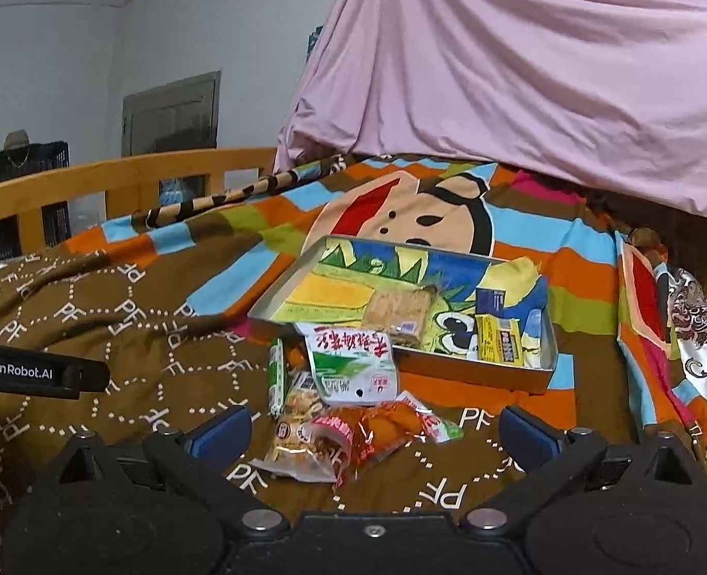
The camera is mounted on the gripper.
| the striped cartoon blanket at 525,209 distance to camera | 64.3cm. |
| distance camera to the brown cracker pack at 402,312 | 45.3cm. |
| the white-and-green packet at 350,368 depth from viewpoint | 33.8cm. |
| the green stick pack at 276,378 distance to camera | 34.2cm. |
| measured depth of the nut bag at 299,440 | 25.6cm. |
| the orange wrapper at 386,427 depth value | 28.2cm. |
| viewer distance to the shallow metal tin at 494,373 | 36.2cm. |
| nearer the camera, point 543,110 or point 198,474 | Point 198,474. |
